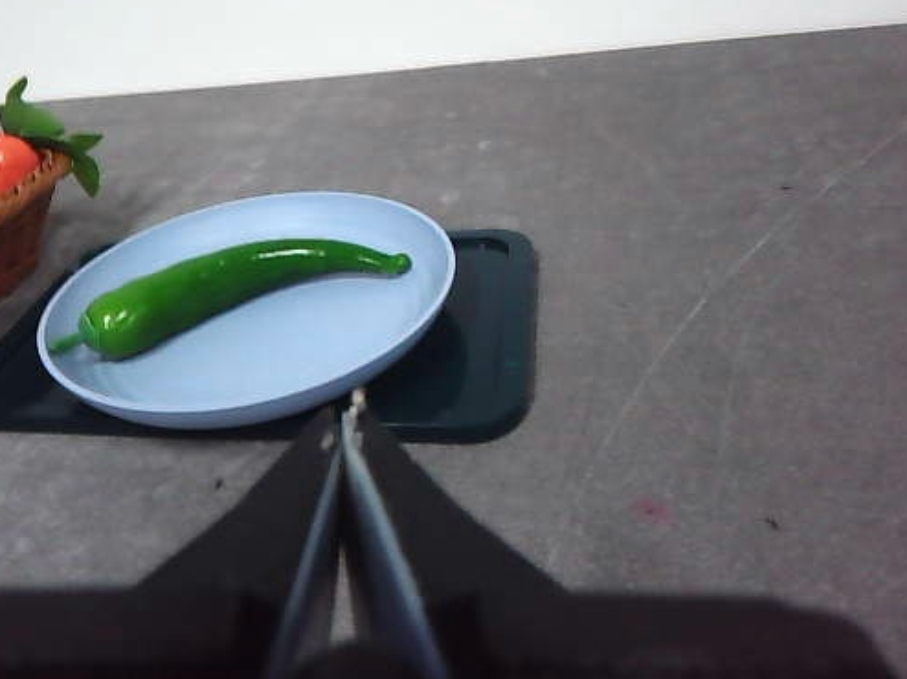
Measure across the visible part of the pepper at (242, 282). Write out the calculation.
Real span ≈ 15.5 cm
Edge pixels: (55, 340), (359, 246)
Span in the image = sqrt((359 - 55)^2 + (340 - 246)^2) = 318 px
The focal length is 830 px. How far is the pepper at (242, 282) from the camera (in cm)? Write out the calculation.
Depth = focal length * real span / span in the image = 830 * 15.5 / 318 = 40.5 cm
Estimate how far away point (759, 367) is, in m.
0.333
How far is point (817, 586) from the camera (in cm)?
24.7
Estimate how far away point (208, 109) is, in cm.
73.6
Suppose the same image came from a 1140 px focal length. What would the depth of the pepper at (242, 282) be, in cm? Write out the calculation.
Depth = focal length * real span / span in the image = 1140 * 15.5 / 318 = 55.6 cm
